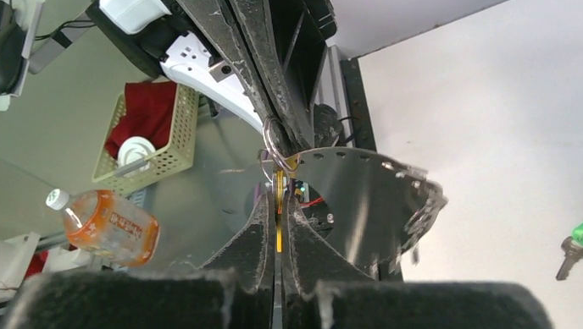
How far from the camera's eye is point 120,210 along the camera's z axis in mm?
616

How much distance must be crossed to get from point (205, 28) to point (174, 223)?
23.44 inches

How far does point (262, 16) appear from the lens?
14.8 cm

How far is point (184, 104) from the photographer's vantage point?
798 millimetres

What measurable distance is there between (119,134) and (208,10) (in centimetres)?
73.9

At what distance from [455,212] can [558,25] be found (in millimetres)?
343

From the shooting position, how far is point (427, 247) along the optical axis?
0.47 metres

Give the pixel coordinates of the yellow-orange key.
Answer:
(279, 240)

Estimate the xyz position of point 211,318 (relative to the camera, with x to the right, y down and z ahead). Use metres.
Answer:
(-0.007, 0.013, 0.031)

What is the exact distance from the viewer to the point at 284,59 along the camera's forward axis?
0.518 feet

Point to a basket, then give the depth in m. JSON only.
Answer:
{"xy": [152, 128], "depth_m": 0.824}

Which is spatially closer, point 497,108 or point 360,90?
point 497,108

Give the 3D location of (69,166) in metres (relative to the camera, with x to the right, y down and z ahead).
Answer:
(-0.785, 0.006, 1.265)

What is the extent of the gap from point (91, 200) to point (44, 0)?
302 millimetres

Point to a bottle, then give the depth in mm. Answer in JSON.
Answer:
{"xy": [103, 228], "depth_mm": 582}

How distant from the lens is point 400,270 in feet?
1.55

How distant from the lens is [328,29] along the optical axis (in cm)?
19.8

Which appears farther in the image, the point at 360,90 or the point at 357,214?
the point at 360,90

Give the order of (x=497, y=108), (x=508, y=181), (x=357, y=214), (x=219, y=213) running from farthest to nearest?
(x=219, y=213), (x=497, y=108), (x=508, y=181), (x=357, y=214)

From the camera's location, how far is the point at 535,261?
0.41 meters
